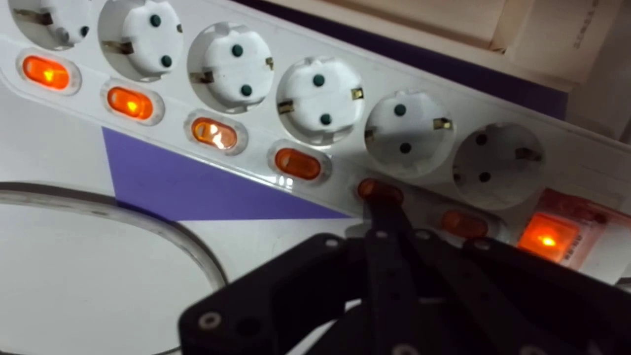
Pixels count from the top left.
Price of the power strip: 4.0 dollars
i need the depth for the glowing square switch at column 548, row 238 ~169 millimetres
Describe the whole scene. A white power strip with a row of round sockets runs diagonally across the view, with an orange oval switch beside each socket and a glowing square switch at one end. A black gripper reaches in from the bottom, near some of the unlit switches. The strip lies on a white and purple surface, with a curved rim visible at the lower left.
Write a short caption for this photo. A black robotic gripper reaches toward the switches on a white power strip.
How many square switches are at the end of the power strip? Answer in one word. One
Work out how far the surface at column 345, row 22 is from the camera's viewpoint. ~163 millimetres
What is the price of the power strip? 4.0 dollars
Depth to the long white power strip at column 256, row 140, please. ~168 millimetres
